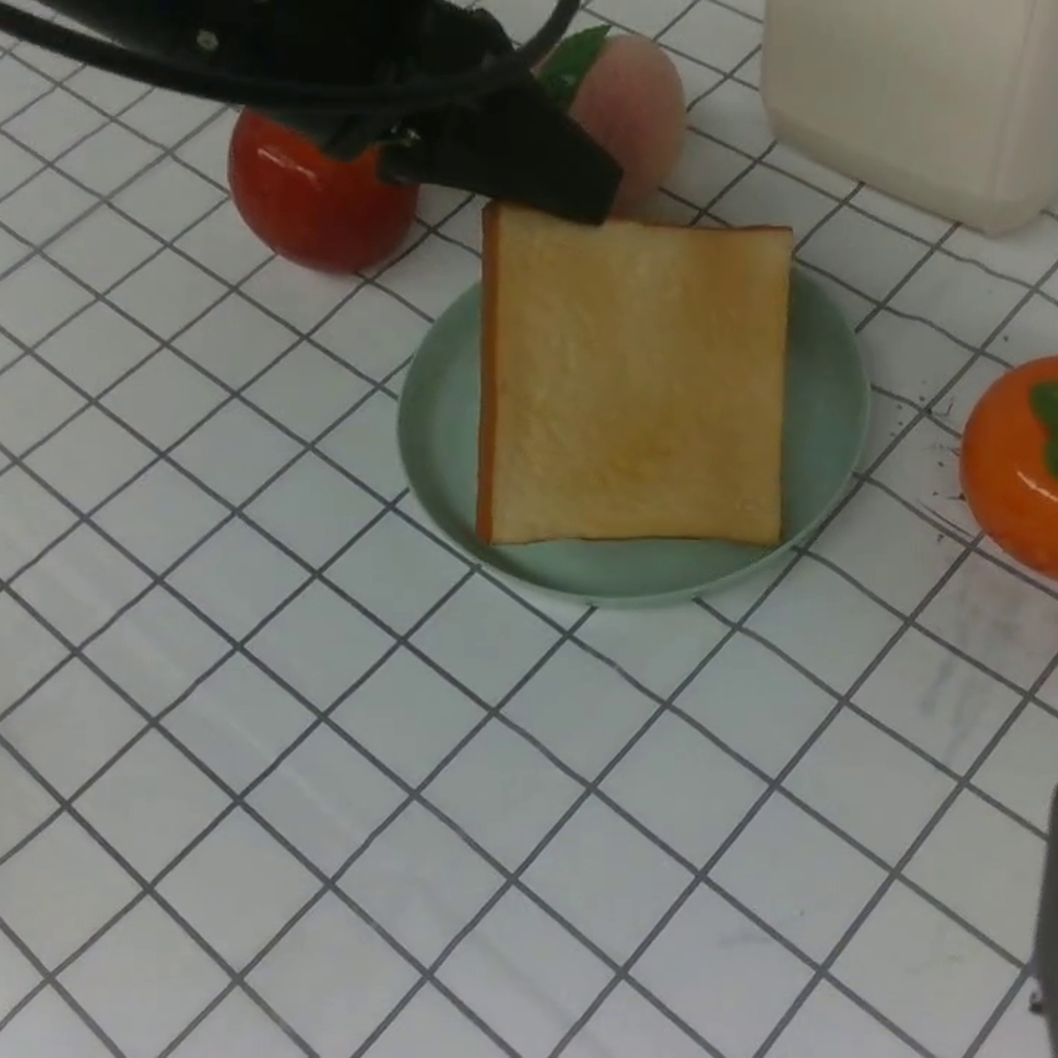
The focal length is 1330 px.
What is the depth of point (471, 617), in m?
0.502
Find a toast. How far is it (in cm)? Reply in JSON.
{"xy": [636, 309], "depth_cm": 48.1}
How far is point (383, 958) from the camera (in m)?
0.436
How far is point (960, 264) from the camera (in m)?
0.569
